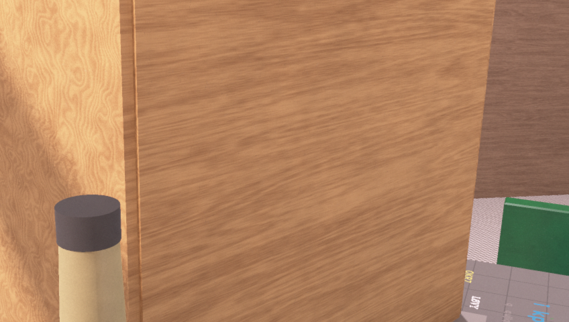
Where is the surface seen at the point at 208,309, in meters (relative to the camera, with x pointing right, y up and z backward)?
(-0.057, -0.112, -0.586)

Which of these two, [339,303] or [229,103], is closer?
[229,103]

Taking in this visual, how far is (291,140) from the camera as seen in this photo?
0.610m

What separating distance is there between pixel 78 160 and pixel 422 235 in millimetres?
384

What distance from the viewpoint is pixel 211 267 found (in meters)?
0.577

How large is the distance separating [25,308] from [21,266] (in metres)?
0.038

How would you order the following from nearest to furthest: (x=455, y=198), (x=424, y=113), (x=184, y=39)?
1. (x=184, y=39)
2. (x=424, y=113)
3. (x=455, y=198)

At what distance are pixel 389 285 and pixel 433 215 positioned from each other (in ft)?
0.290

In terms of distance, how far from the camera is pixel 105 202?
369 mm

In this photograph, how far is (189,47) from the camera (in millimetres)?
514

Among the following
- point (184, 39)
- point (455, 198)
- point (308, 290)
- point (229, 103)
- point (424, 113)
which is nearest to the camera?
point (184, 39)

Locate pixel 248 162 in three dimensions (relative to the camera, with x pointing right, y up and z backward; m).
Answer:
(-0.027, -0.001, -0.580)

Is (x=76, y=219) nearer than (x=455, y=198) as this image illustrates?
Yes

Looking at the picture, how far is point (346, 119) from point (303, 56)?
0.082 metres

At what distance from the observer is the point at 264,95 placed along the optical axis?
57.6 cm

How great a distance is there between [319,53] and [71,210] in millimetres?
302

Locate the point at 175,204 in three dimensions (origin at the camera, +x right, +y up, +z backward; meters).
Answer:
(-0.075, -0.030, -0.537)

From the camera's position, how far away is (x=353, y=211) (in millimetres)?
692

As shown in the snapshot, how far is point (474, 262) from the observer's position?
3.403 feet

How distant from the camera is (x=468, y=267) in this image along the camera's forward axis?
1.023m

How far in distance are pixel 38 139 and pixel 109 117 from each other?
101 millimetres

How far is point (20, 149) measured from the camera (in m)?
0.599

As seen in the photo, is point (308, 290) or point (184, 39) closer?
point (184, 39)
